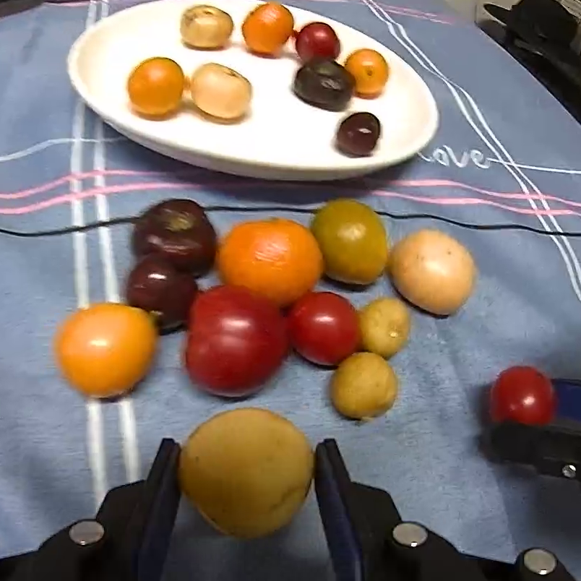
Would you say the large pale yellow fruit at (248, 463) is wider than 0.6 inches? yes
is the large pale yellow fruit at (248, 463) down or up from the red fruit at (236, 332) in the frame down
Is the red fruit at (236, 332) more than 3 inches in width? no
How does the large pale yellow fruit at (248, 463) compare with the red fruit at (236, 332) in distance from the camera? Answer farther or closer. closer
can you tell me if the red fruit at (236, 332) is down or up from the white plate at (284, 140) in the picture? down
